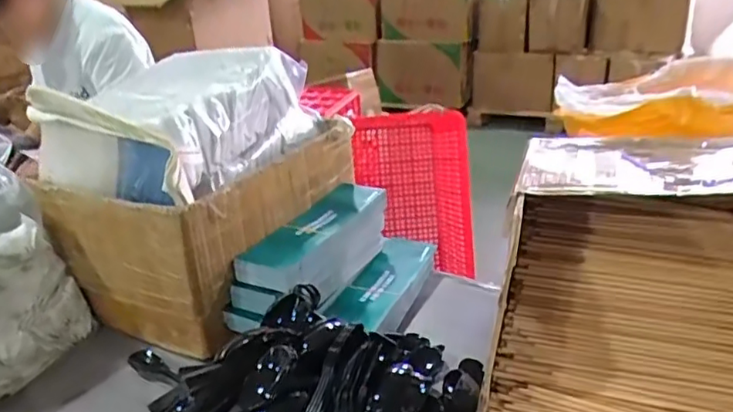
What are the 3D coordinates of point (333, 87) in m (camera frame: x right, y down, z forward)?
(-0.134, -0.484, 2.384)

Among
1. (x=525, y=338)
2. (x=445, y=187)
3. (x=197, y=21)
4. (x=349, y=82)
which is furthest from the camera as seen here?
(x=349, y=82)

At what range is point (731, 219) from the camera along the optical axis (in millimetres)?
699

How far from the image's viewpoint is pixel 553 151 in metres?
0.772

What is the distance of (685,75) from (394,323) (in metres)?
0.675

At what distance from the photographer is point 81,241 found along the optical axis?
30.05 inches

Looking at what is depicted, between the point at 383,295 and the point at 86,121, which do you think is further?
the point at 383,295

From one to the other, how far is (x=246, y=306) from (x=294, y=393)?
248 mm

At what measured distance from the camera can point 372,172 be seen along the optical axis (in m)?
2.034

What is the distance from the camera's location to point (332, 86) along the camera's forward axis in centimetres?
240.9

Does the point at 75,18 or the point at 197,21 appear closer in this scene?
the point at 75,18

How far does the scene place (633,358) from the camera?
59.8 cm

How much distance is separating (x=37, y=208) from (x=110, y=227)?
0.423 ft

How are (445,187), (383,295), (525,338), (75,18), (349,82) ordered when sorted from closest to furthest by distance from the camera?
(525,338) → (383,295) → (75,18) → (445,187) → (349,82)

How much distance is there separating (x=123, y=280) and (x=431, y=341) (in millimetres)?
403

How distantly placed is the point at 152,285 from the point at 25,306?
6.97 inches

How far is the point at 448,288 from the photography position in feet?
2.861

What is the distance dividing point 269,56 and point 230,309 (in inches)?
15.13

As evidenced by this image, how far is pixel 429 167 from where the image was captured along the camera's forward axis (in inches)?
76.52

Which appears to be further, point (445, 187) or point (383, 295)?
point (445, 187)

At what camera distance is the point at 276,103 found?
0.894m

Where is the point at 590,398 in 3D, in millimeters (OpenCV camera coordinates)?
(221, 190, 574)

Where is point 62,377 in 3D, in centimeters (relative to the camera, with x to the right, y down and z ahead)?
(-39.9, 22.6, 76.7)
